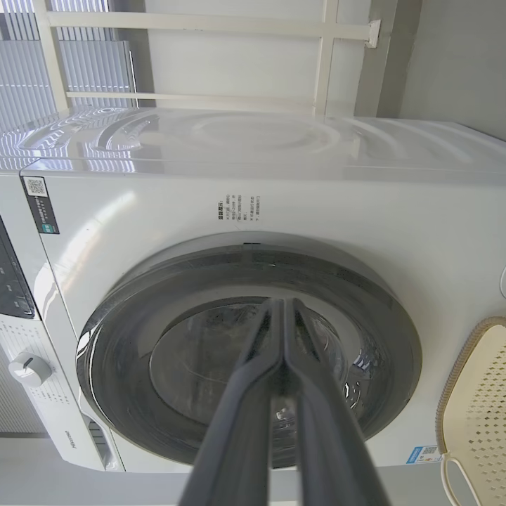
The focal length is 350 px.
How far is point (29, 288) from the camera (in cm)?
41.0
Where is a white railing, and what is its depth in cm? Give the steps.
Pixel: (327, 30)
Edges: (44, 57), (331, 57)
Span in the image = 331 - 44 = 287 px
Real span ≈ 74.2 cm
Distance from the camera = focal length · real span / span in the image = 350 · 74.2 / 287 = 90.5 cm
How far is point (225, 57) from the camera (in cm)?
93.0
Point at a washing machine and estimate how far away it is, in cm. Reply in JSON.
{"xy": [136, 218], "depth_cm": 36.5}
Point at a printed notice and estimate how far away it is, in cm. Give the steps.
Pixel: (236, 206)
Edges: (217, 207), (261, 207)
Span in the image = 261 - 217 = 44 px
Real span ≈ 4.6 cm
Distance from the camera = focal length · real span / span in the image = 350 · 4.6 / 44 = 36.6 cm
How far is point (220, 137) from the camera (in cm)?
46.7
